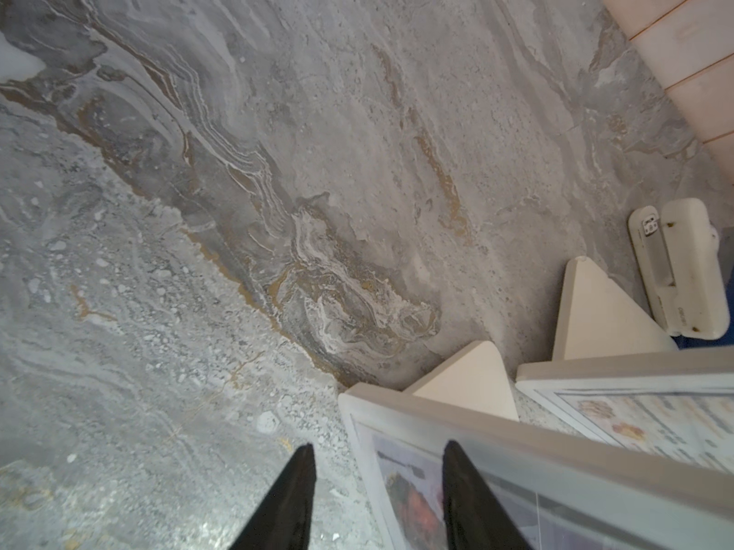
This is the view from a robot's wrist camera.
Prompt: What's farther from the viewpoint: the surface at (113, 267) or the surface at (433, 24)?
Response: It would be the surface at (433, 24).

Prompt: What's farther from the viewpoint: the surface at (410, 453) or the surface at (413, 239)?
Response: It would be the surface at (413, 239).

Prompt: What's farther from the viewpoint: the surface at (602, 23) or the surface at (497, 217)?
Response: It would be the surface at (602, 23).

